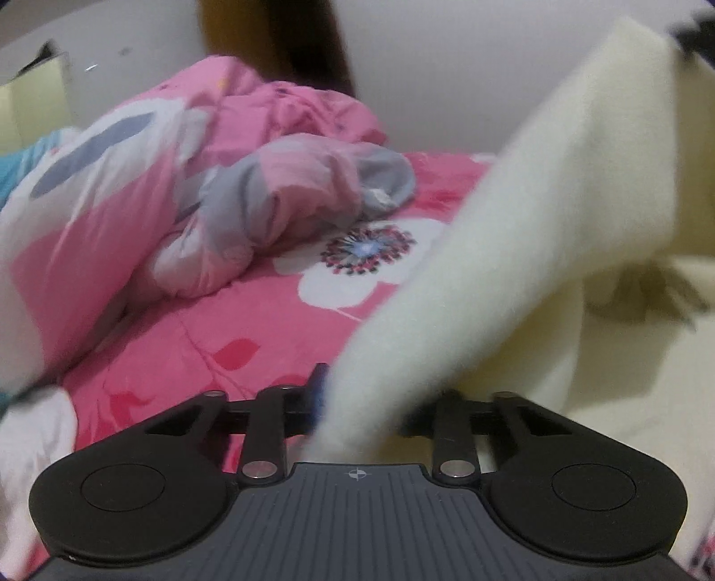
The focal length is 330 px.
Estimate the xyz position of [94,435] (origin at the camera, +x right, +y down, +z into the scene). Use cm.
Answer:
(-26.1, 13.7, 23.2)

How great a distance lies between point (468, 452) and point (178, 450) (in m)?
0.07

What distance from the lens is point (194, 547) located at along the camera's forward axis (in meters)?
0.04

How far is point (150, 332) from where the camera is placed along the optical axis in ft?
1.31

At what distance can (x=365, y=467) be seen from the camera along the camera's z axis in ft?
0.21

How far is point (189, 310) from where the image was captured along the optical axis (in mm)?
436

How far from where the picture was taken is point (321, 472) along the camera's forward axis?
0.06 metres

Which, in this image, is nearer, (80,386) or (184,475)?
(184,475)

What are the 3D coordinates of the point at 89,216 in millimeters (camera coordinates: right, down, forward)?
(-341, -101, 312)

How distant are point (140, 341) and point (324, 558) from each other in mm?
450

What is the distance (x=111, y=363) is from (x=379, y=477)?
17.01 inches

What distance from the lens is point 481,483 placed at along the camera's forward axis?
0.195ft

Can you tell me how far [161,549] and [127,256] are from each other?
1.486ft

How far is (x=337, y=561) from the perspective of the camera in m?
0.04

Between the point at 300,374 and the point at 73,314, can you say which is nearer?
the point at 300,374

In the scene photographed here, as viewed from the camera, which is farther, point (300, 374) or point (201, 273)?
point (201, 273)

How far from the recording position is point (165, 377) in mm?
310

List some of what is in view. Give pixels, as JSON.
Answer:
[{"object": "cream fuzzy garment", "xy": [513, 250]}, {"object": "pink floral bedspread", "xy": [250, 330]}]
